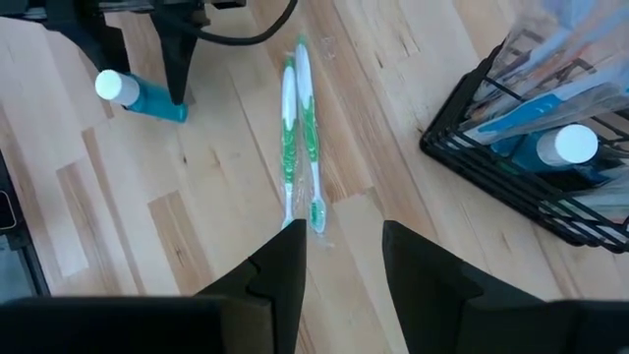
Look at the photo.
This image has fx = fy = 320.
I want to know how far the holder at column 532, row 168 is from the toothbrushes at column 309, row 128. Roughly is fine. 7 inches
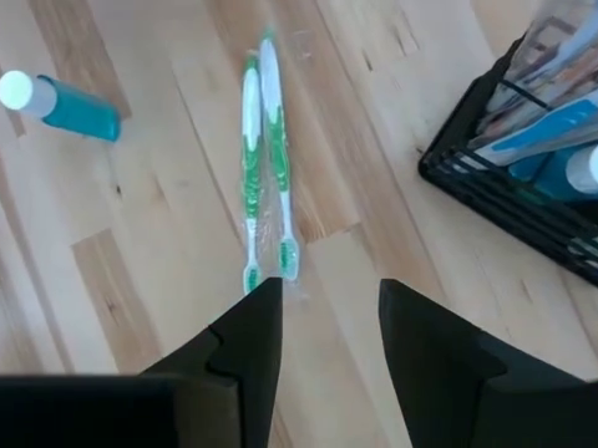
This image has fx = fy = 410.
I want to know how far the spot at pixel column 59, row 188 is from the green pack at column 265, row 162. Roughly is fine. 7 inches
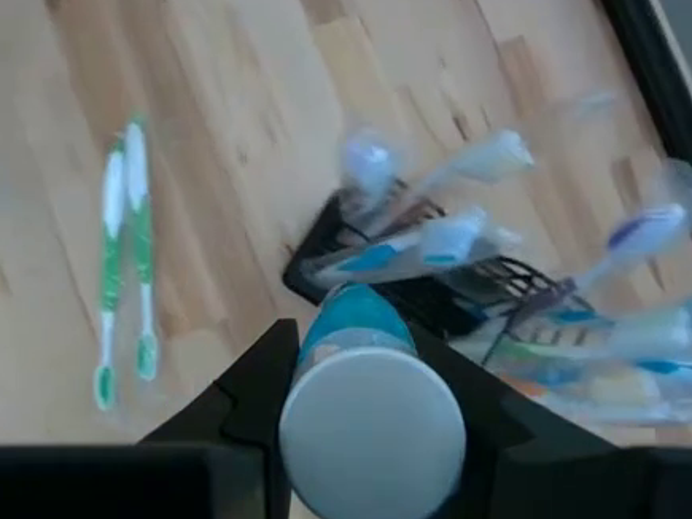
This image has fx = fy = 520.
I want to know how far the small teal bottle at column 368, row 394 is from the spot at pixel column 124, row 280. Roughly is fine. 13 inches
